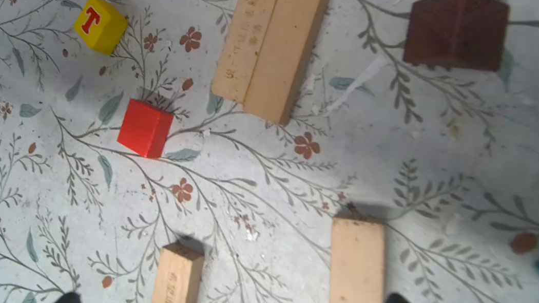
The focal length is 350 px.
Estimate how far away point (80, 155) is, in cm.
27.8
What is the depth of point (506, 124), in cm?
15.5
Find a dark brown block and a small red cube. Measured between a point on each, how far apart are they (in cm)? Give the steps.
Dark brown block: pixel (457, 26), depth: about 14.9 cm
Small red cube: pixel (146, 125), depth: about 23.1 cm
Offset across the image: about 16.1 cm
Depth offset = 23.1 - 14.9 = 8.2 cm
Distance = sqrt(offset across the image^2 + depth offset^2) = sqrt(16.1^2 + 8.2^2) = 18.1 cm
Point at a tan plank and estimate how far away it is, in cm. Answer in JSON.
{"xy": [358, 236], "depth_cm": 16.6}
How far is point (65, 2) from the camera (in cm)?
30.4
